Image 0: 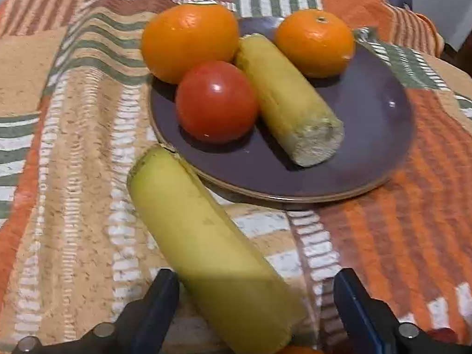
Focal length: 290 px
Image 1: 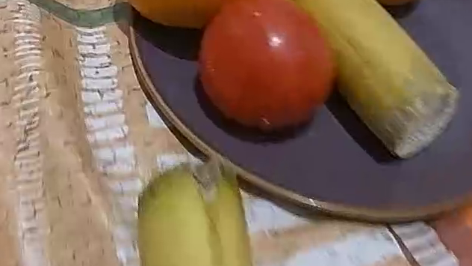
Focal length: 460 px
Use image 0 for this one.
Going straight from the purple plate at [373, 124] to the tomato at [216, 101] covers 11.5 cm.
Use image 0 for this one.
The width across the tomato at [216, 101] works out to 4.4 cm.
